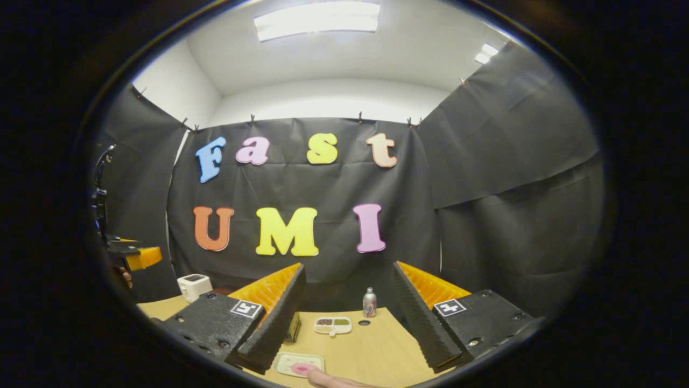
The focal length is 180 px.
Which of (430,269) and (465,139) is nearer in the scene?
(465,139)

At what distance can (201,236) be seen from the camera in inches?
28.67

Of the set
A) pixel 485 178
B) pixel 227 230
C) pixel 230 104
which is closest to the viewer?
pixel 485 178

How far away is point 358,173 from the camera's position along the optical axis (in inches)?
38.75

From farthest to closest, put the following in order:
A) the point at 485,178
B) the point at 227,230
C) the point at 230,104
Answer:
1. the point at 230,104
2. the point at 227,230
3. the point at 485,178

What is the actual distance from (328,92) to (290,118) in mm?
586

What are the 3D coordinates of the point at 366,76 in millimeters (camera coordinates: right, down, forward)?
(247, -1630, 1566)

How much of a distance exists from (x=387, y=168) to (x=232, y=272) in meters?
1.145

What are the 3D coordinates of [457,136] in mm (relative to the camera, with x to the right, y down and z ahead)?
(592, -362, 718)

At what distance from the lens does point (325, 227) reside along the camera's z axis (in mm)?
903

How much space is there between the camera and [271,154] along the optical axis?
0.960 metres

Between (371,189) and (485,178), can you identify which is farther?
(371,189)

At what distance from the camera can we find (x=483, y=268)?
529mm

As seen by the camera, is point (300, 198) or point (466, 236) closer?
point (466, 236)

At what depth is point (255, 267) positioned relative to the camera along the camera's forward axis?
0.778 meters

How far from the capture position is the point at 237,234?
2.639 ft

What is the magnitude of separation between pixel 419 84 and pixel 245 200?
230.7 centimetres

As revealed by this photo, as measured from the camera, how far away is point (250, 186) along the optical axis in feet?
2.927

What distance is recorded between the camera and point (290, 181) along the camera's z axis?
3.094ft

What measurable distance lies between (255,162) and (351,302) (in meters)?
1.081

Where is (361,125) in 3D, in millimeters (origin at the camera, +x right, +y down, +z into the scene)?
(111, -565, 1103)

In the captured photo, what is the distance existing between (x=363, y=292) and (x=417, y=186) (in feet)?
2.512

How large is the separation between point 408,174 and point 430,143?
11.10 inches
